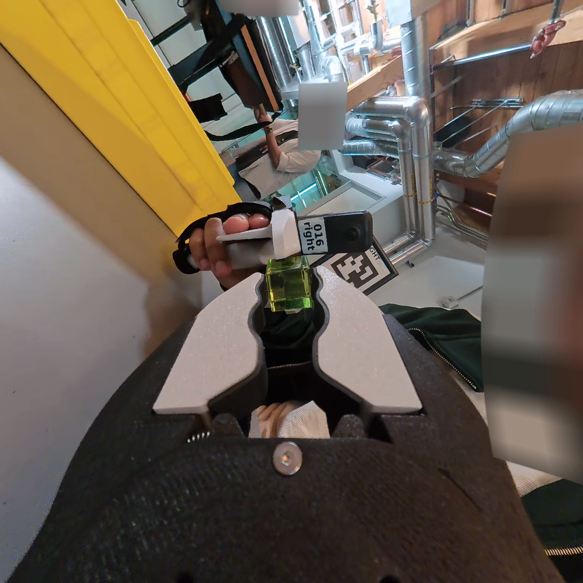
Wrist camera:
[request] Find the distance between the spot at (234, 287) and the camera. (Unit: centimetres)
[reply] 11.1 cm
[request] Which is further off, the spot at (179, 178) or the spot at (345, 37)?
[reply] the spot at (345, 37)
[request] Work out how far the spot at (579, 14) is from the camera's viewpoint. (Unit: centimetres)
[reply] 142.9 cm
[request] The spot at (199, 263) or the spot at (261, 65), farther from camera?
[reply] the spot at (261, 65)
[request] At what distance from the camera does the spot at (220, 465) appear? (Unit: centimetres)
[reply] 4.9 cm
